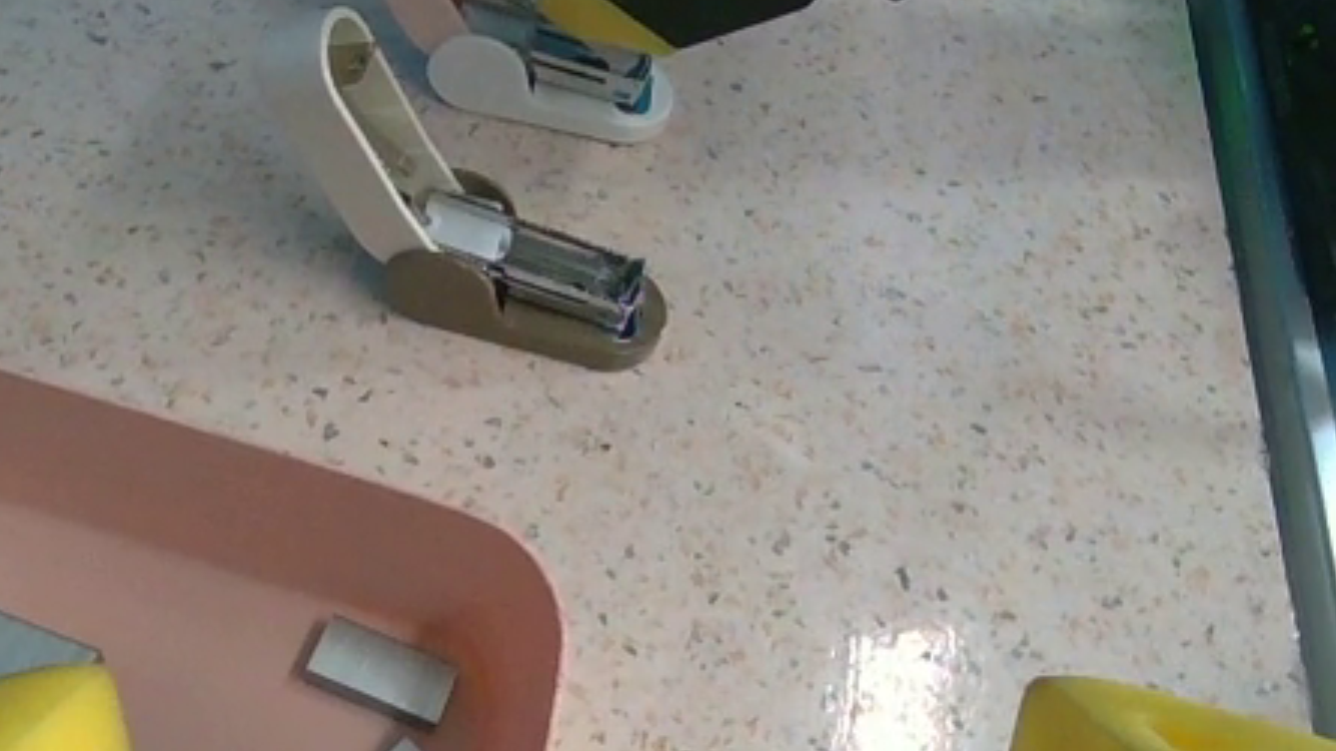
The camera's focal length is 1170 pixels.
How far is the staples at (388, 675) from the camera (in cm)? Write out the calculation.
True span: about 2.7 cm
Edges: (312, 644), (446, 699)
Span in the image = sqrt((446 - 312)^2 + (699 - 644)^2) = 145 px
Distance from the camera = focal length * true span / span in the image = 1170 * 2.7 / 145 = 21.8 cm
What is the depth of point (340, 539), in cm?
21.3
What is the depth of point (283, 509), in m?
0.21
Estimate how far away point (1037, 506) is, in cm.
27.6
